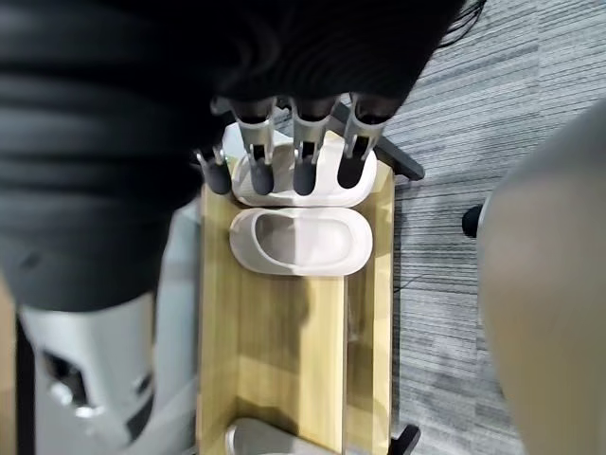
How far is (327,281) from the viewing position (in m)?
0.407

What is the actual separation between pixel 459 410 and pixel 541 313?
0.609m

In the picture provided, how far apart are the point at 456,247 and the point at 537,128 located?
254 millimetres

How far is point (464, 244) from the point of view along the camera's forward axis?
0.580 meters

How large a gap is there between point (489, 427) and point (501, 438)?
23 mm

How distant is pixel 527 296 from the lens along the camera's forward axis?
0.124m

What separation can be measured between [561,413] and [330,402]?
0.334 meters

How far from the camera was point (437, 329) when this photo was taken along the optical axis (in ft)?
2.007

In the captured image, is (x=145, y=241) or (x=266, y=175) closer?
(x=145, y=241)

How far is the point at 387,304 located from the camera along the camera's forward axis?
563mm

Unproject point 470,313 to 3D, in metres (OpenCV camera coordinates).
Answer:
(0.347, 0.136, 0.574)

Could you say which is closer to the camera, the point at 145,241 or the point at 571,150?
the point at 145,241

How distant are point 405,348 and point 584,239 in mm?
613

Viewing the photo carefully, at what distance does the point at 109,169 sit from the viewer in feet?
0.162

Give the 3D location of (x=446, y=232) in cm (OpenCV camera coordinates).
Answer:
(31.7, -1.8, 60.2)

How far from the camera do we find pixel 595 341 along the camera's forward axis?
3.89 inches

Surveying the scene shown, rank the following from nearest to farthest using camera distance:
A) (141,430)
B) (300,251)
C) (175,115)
(175,115)
(141,430)
(300,251)

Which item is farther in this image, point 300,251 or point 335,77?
point 300,251

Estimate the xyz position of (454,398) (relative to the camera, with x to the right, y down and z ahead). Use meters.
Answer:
(0.329, 0.310, 0.594)

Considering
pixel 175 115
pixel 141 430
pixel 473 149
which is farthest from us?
pixel 473 149

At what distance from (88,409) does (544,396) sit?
6.09 inches

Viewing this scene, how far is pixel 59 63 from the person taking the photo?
0.039 metres

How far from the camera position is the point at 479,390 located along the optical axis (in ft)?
1.860
